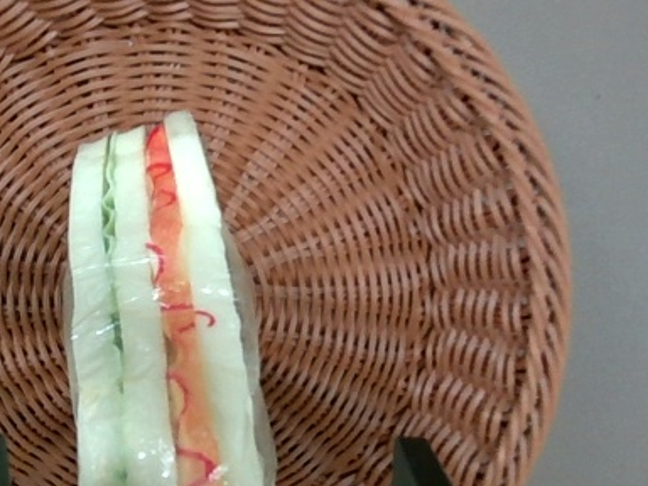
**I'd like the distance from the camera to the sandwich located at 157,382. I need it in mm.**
170 millimeters

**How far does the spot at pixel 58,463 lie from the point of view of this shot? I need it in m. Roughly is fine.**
0.26 meters

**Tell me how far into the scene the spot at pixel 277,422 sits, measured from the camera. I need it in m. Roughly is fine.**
0.28 meters

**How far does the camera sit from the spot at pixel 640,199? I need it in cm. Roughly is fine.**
31 centimeters

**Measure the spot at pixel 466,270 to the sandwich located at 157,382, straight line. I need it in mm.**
140 millimeters

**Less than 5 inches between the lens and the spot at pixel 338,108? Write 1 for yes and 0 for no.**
0

